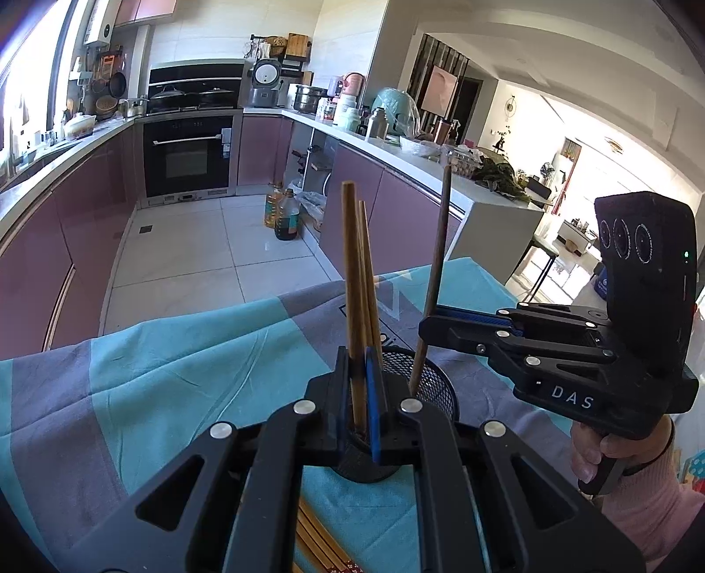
The range offset of point (376, 128) beyond point (318, 390) is 1.07 meters.
Between point (533, 124) and point (230, 265), the one more in the foreground is point (230, 265).
The camera sees point (192, 213) at a depth of 1.76 meters.
From the camera's viewpoint, the farther of point (288, 321) and point (291, 206) is point (291, 206).
